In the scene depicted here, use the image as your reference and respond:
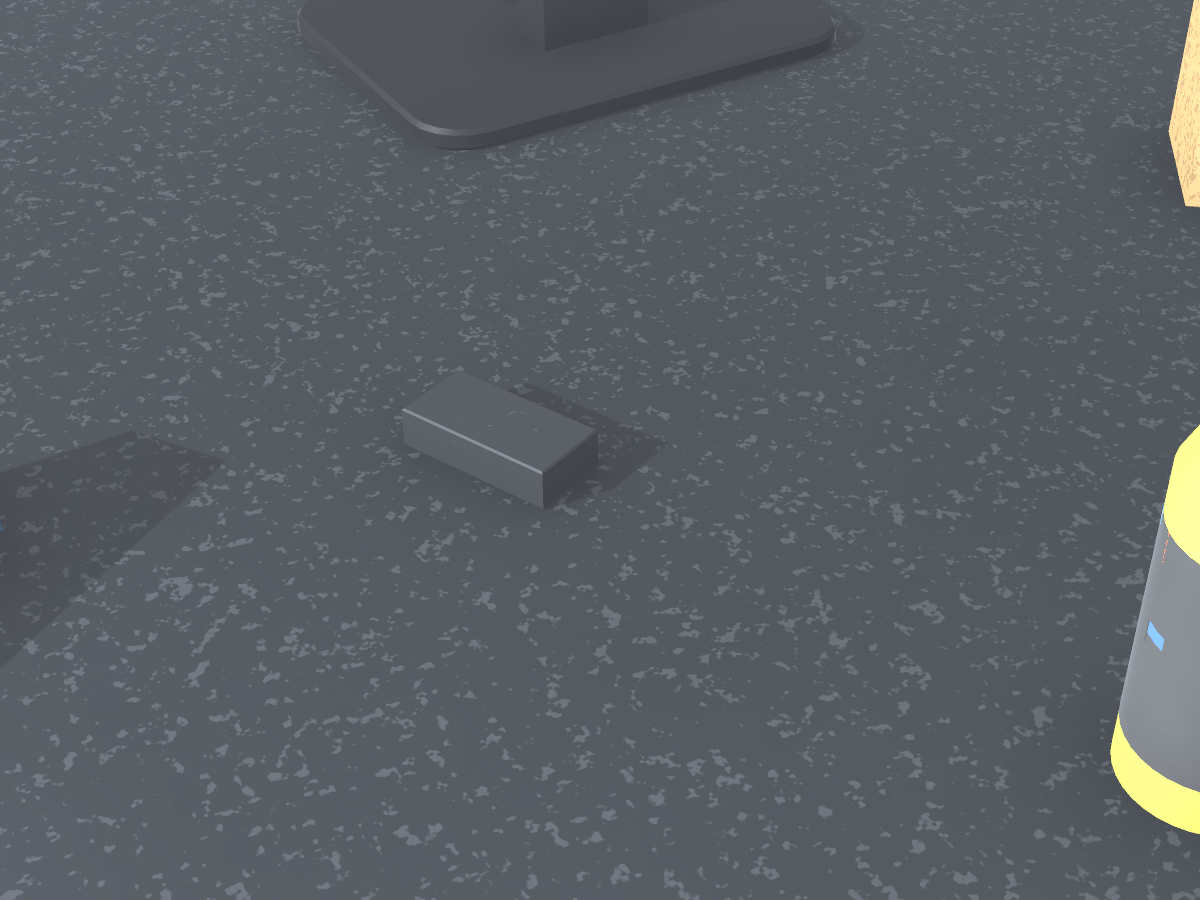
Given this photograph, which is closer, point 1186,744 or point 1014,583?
point 1186,744

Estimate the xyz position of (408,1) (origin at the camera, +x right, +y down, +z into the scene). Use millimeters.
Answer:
(-92, -216, 902)

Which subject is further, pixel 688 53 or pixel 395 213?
pixel 688 53

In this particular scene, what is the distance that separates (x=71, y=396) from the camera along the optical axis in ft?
2.149

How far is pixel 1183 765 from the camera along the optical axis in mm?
480

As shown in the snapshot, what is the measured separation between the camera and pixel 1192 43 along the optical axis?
76.8 centimetres

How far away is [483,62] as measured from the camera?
847 millimetres

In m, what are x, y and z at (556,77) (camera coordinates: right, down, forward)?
(-0.019, -0.166, 0.834)

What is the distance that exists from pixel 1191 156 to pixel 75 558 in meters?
0.461

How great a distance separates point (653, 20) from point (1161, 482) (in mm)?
380

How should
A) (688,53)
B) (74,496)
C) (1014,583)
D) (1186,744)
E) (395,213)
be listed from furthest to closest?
(688,53)
(395,213)
(74,496)
(1014,583)
(1186,744)

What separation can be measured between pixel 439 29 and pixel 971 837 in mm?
518

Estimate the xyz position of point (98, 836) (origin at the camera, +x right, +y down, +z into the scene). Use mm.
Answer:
(-132, 102, 493)

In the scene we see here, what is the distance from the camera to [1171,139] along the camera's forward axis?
0.799 m

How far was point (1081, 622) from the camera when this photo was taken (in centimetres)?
55.7

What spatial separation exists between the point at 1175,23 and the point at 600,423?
427mm

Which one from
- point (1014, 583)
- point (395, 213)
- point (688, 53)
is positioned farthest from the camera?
point (688, 53)

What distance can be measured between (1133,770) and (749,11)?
0.496 m

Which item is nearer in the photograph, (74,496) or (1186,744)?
(1186,744)

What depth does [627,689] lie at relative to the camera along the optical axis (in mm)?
536

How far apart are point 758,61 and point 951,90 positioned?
0.289ft

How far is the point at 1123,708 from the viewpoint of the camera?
1.636 feet

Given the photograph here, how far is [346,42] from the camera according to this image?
0.865 meters
